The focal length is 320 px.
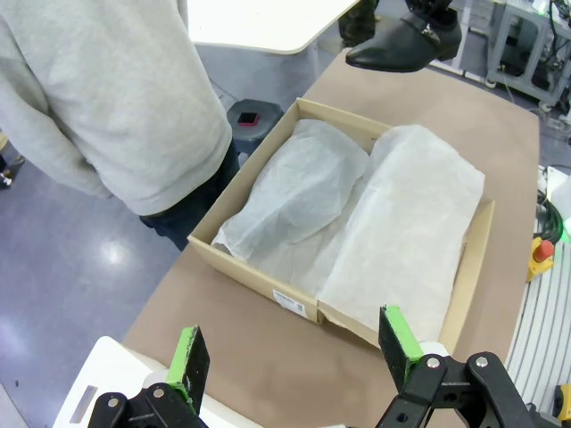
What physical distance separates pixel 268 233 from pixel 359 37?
2079 mm

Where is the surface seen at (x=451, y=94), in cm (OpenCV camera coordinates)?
(43.0, -32.1, 72.1)

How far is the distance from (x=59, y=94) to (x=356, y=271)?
534 millimetres

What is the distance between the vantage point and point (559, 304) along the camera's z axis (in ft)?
1.759

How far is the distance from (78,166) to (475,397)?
2.218 ft

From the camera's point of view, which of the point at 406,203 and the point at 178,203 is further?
the point at 178,203

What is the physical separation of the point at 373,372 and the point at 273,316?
18.1 centimetres

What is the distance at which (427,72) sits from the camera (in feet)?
2.535

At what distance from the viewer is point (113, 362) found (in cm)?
36.3

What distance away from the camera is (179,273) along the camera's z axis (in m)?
0.561

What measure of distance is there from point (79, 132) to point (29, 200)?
2.308m

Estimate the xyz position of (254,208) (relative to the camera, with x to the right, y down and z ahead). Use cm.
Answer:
(-4.6, -1.6, 48.3)

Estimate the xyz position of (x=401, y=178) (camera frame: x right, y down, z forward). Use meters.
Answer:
(0.177, -0.061, 0.470)

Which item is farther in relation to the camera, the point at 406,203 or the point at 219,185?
the point at 219,185

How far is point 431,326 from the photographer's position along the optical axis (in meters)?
0.441

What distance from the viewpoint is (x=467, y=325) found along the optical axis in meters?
0.455

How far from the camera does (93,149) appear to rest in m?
0.532

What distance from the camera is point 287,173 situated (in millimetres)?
508

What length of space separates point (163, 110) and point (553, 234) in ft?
2.968

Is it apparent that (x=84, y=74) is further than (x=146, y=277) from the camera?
No

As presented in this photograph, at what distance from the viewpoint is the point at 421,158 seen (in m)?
0.482

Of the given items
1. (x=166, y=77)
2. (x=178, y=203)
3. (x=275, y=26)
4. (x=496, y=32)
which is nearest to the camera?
(x=166, y=77)

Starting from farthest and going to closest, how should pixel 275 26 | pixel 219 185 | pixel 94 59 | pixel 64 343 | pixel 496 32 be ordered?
pixel 496 32 → pixel 64 343 → pixel 275 26 → pixel 219 185 → pixel 94 59
